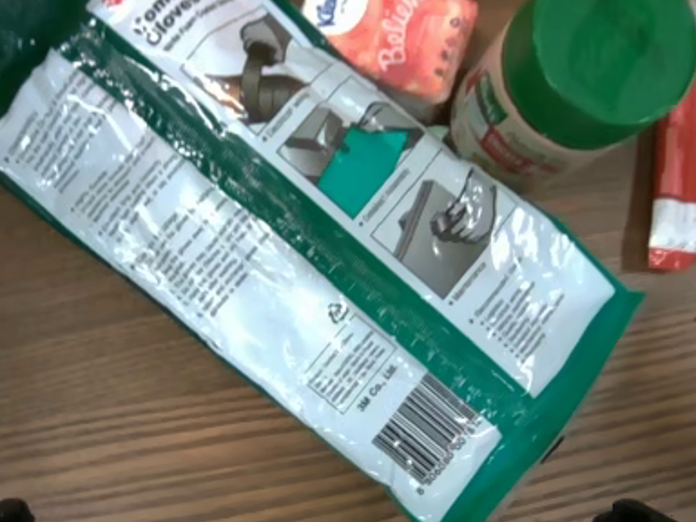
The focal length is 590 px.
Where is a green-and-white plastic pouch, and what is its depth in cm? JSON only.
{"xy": [285, 267], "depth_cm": 22.6}
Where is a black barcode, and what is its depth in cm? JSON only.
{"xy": [428, 430], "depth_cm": 23.6}
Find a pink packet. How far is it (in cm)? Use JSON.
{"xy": [405, 31], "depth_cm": 25.5}
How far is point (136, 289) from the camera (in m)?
0.233
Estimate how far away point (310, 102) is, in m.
0.224
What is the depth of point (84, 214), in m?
0.228
